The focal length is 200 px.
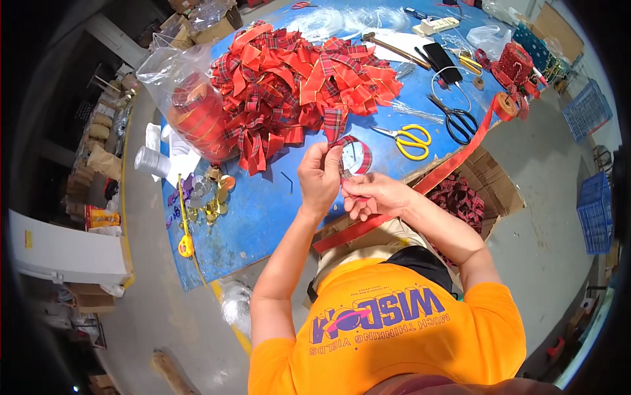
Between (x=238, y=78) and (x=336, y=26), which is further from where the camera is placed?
(x=336, y=26)

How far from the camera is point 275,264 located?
13.35 inches

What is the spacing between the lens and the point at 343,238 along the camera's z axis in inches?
22.85

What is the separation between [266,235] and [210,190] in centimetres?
24.8

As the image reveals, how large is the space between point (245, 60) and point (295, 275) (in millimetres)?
476

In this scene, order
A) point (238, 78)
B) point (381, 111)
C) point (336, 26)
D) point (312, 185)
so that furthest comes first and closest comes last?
point (336, 26), point (381, 111), point (238, 78), point (312, 185)

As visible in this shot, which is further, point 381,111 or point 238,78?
point 381,111

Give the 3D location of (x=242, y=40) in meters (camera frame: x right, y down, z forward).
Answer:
(-0.194, -0.397, 0.374)

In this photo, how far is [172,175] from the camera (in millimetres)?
654

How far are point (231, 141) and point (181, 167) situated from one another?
0.31 metres

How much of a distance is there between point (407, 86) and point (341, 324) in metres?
0.64

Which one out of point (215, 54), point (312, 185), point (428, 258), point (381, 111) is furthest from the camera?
point (215, 54)

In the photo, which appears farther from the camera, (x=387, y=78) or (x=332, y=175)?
(x=387, y=78)

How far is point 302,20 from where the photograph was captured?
656 mm

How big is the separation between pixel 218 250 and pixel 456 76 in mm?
943

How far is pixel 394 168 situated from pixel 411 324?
1.247 ft

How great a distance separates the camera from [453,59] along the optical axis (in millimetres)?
479

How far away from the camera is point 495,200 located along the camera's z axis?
723 mm

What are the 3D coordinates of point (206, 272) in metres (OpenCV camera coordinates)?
(-0.354, 0.237, 0.530)

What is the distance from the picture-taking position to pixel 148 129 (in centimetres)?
85.8

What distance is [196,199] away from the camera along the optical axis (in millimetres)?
589

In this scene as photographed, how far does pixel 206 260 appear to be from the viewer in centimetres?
54.1

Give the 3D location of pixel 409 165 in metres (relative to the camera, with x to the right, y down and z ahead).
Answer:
(0.232, -0.078, 0.481)
